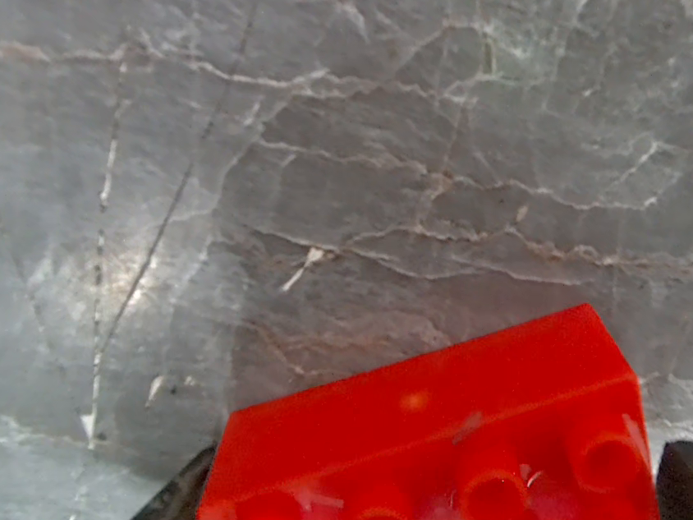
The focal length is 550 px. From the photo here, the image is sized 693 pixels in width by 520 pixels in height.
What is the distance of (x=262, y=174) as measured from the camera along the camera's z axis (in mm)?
85

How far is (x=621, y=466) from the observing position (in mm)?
74

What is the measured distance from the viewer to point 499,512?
76 millimetres

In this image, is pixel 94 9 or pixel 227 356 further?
pixel 227 356

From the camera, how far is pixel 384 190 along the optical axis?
84mm

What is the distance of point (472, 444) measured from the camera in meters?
0.077

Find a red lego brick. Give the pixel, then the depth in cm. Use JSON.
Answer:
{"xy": [424, 413], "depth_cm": 8.2}

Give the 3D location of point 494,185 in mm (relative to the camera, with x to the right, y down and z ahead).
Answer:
(23, -11, 83)

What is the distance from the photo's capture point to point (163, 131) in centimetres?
8.3

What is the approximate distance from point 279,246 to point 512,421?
0.042 m

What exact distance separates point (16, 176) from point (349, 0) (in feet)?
0.170

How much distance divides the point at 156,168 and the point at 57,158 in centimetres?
1.3

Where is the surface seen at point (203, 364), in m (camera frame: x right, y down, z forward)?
(-0.022, 0.015, 0.098)

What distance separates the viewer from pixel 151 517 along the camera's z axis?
87 mm

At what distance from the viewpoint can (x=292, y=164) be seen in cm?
8.4

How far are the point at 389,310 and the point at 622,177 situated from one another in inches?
1.68
